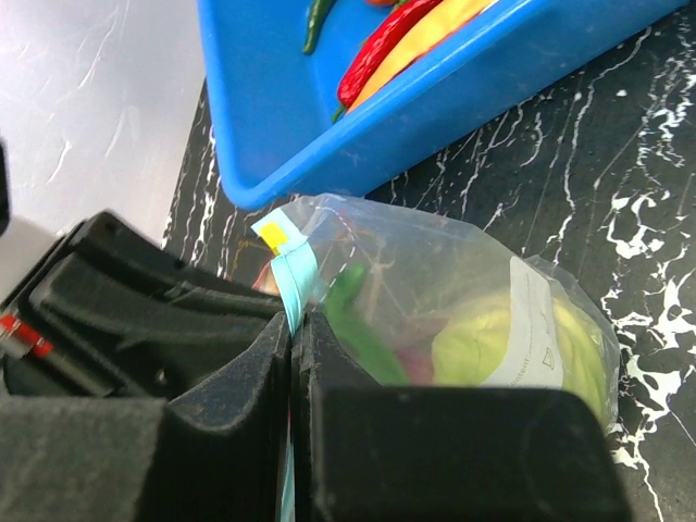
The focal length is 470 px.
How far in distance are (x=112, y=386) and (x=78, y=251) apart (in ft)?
0.18

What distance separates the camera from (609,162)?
0.32m

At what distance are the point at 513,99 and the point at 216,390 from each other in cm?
33.0

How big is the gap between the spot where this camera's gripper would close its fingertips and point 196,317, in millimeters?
59

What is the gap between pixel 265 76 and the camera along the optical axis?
45.3 cm

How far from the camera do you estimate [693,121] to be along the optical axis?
11.51 inches

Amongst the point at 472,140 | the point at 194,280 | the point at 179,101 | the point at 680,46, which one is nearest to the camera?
the point at 194,280

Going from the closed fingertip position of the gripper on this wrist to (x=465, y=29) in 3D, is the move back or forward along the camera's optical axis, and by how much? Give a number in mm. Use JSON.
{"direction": "forward", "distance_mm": 108}

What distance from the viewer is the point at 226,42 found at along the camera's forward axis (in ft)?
1.41

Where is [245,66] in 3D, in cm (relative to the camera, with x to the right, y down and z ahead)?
(-9.7, -18.2, 43.8)

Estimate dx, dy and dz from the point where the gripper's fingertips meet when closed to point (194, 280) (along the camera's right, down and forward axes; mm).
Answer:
(-50, -10, 53)

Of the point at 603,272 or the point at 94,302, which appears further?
the point at 603,272

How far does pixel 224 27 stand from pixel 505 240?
32.0 centimetres

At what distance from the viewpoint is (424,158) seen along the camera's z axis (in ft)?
1.31

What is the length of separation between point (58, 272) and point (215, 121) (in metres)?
0.26

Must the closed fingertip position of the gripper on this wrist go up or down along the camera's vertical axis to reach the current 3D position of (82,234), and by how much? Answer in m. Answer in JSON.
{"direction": "up", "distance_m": 0.029}

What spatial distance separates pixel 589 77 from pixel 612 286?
0.477 feet

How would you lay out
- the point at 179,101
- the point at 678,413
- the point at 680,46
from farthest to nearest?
the point at 179,101 > the point at 680,46 > the point at 678,413

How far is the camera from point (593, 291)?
313 millimetres

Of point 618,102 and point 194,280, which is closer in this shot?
point 194,280

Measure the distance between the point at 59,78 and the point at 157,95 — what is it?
12.5 cm

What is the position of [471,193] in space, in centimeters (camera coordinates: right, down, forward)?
(9.6, -5.3, 37.7)

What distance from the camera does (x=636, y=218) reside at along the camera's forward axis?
304 millimetres

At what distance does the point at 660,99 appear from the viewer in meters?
0.30

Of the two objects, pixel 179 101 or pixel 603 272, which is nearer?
pixel 603 272

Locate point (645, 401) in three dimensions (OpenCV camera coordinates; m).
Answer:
(0.176, 0.084, 0.287)

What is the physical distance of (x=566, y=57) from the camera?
0.31 metres
